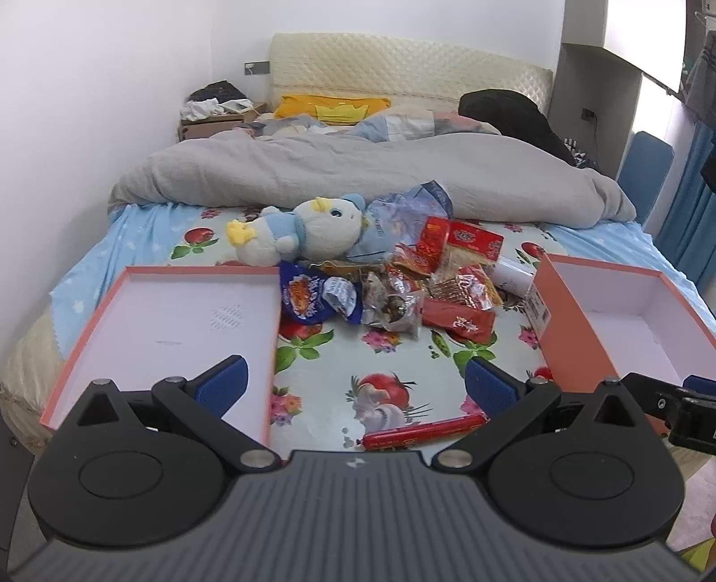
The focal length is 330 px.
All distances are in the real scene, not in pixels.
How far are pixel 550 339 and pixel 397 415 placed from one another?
10.48 inches

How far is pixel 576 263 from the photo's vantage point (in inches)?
19.47

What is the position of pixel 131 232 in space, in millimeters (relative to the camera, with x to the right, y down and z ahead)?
(-538, -115, 661)

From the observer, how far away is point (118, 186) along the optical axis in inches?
30.80

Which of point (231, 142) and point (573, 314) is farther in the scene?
point (231, 142)

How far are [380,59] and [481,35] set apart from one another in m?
0.687

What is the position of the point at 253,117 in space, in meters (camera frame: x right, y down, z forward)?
(-0.599, -0.932, 1.695)

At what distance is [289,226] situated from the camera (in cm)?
55.6

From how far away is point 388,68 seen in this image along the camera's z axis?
1710 millimetres

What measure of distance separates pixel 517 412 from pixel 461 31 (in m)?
2.273

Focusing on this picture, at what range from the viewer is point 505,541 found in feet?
0.119

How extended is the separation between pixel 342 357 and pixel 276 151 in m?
0.612

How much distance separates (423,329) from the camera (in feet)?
1.644

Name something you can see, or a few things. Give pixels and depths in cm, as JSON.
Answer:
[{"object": "shallow lid", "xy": [178, 314], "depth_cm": 47.4}, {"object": "red sausage stick", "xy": [424, 431], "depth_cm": 34.2}, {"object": "flowery bedsheet", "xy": [394, 358], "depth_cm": 45.2}]

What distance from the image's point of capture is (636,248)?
2.643 ft

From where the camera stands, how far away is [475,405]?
0.394 m

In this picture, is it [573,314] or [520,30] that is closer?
[573,314]

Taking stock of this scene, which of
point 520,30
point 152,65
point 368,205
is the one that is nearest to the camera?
point 368,205
